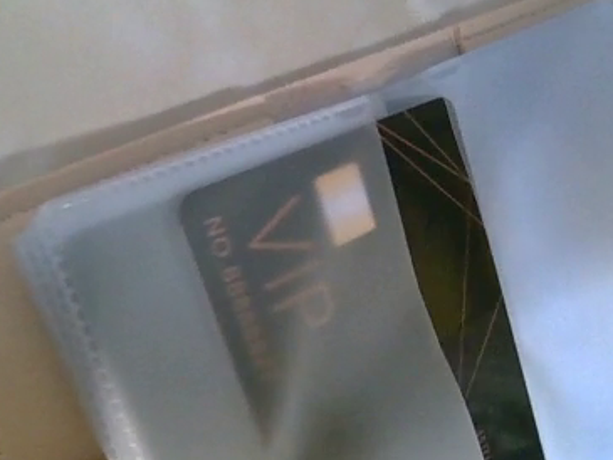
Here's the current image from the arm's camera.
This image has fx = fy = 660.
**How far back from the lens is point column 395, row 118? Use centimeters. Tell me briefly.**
Seen from the camera, point column 395, row 118 lies at a depth of 11.3 centimeters.

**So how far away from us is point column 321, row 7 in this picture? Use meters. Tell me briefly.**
Point column 321, row 7 is at a depth of 0.113 meters.

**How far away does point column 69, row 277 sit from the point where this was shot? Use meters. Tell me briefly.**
Point column 69, row 277 lies at roughly 0.085 meters from the camera.

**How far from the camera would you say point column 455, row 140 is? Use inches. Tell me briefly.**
The estimated depth of point column 455, row 140 from the camera is 4.7 inches.

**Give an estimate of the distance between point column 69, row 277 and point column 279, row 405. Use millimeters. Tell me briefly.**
Point column 69, row 277 and point column 279, row 405 sit about 36 millimeters from each other.

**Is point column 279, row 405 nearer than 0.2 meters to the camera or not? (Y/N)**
Y.

